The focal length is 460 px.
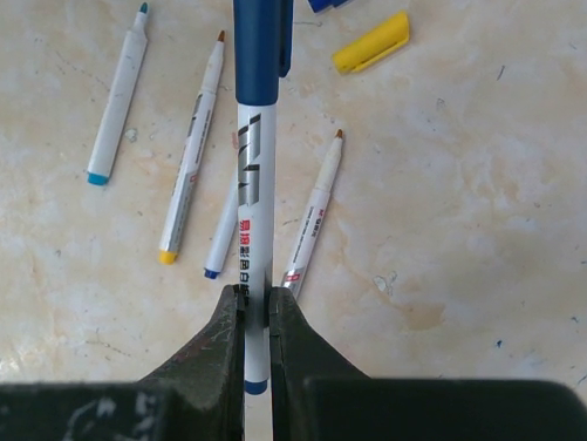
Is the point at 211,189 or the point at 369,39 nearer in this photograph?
the point at 369,39

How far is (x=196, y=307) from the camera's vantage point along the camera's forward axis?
0.264 metres

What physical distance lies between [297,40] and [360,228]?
4.27 inches

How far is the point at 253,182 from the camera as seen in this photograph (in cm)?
12.3

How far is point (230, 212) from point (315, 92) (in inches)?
3.16

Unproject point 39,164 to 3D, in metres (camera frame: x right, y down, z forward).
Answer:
(-0.166, -0.036, 0.292)

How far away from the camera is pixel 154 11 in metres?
0.275

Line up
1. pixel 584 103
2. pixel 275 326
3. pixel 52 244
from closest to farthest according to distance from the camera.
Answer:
pixel 275 326 < pixel 584 103 < pixel 52 244

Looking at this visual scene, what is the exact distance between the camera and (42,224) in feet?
0.953

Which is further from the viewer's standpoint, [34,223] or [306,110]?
[34,223]

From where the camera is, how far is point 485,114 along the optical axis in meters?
0.231

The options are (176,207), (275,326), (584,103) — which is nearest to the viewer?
(275,326)

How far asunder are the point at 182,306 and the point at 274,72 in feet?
0.611

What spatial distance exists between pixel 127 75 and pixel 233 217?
10.8 centimetres

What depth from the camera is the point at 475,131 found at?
0.232 metres

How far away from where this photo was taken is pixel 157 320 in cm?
26.9

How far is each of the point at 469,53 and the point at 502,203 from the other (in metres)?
0.077

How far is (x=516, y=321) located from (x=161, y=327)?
0.633 feet

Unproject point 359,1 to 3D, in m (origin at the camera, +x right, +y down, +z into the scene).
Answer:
(0.035, -0.116, 0.247)

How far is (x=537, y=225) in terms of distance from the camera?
0.735ft

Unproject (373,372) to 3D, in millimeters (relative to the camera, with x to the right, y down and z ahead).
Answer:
(42, 80, 240)

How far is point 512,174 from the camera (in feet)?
0.746
